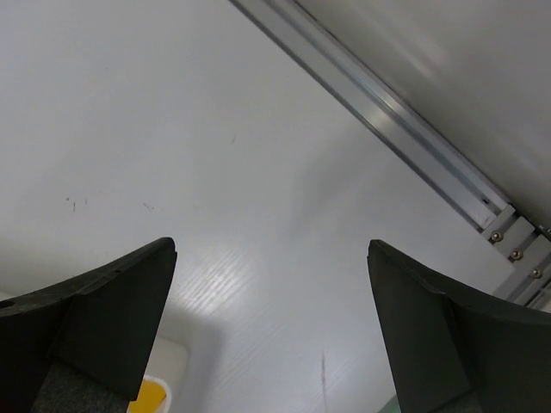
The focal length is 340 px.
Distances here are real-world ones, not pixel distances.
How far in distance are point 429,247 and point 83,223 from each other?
38.3 centimetres

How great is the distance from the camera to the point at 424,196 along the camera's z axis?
365 millimetres

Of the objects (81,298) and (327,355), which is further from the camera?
(327,355)

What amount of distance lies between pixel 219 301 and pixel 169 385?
92 millimetres

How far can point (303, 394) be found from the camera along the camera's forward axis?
1.181 feet

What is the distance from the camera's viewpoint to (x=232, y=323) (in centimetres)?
36.7

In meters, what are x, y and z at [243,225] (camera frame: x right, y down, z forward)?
(-0.044, 0.024, 0.371)

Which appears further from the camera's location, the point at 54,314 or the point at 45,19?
the point at 45,19

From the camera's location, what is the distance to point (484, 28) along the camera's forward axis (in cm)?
24.7

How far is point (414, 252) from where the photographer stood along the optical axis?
1.189ft

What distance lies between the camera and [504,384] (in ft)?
0.198

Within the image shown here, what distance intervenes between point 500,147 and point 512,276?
0.141m

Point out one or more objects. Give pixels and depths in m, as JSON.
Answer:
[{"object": "ribbed metal rail", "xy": [404, 146], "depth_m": 0.374}]

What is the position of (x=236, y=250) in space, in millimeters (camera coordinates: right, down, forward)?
(-51, 51, 370)

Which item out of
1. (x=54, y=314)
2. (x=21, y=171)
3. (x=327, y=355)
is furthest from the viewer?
(x=21, y=171)

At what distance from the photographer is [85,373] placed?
0.084 m

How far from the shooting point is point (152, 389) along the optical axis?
0.330m
